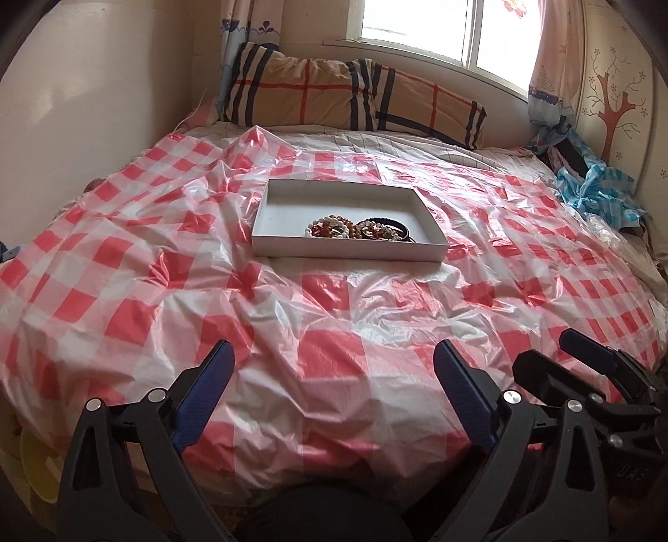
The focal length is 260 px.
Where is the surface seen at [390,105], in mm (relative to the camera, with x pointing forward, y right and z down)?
(913, 247, -706)

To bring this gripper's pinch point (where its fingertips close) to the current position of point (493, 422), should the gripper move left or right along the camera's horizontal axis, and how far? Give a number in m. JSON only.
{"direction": "right", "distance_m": 0.051}

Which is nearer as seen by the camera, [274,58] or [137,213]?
[137,213]

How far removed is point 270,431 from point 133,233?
36.5 cm

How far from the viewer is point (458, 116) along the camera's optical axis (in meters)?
0.930

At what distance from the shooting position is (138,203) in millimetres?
409

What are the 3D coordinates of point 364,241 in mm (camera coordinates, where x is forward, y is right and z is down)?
(341, 43, -40)

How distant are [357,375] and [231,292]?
17.2cm

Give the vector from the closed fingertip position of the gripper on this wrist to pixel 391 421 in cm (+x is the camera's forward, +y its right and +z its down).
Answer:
(2.6, 4.2, 7.2)

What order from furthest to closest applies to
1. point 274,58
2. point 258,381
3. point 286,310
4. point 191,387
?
point 274,58 → point 286,310 → point 258,381 → point 191,387

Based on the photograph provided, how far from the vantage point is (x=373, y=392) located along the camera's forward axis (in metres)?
0.172

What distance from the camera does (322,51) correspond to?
85.0cm

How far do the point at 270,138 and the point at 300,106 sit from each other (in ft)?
1.073

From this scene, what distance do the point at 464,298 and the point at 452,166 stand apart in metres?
0.604

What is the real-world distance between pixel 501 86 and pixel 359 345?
154.9 cm

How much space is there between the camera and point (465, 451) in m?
0.142

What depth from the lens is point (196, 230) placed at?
13.82 inches

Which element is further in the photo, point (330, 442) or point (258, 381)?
point (258, 381)

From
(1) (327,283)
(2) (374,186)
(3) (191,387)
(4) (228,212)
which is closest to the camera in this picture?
(3) (191,387)

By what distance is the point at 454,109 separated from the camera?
36.06 inches

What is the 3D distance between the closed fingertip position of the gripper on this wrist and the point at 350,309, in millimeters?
159

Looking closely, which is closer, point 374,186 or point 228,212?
point 228,212

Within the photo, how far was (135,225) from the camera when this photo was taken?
13.29 inches

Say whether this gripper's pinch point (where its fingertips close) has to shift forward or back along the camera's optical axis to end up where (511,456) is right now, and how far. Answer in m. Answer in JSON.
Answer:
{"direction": "back", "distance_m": 0.090}

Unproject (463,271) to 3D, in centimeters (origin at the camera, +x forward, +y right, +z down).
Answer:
(36.1, 20.3, 0.0)

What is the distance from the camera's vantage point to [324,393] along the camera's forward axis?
17.9 cm

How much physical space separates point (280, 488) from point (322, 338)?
0.140m
